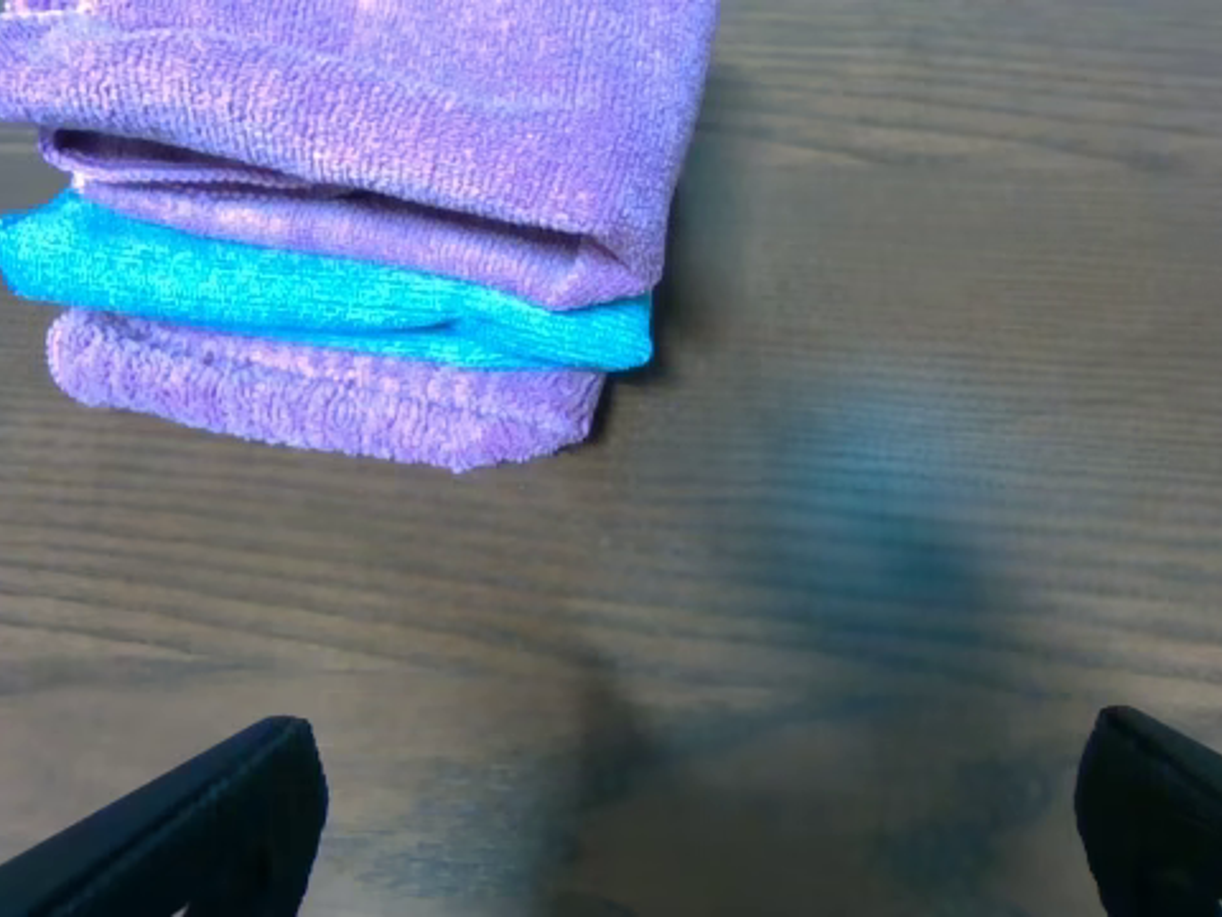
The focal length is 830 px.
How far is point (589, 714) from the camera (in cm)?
18.7
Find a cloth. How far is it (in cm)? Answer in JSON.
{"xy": [467, 126], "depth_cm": 16.4}
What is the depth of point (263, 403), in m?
0.217
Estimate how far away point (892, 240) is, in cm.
26.2
